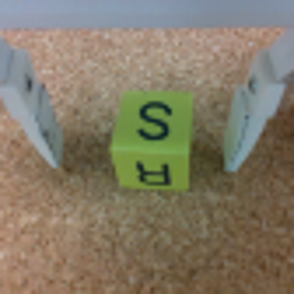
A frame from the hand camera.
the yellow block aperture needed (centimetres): 3.3
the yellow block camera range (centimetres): 15.6
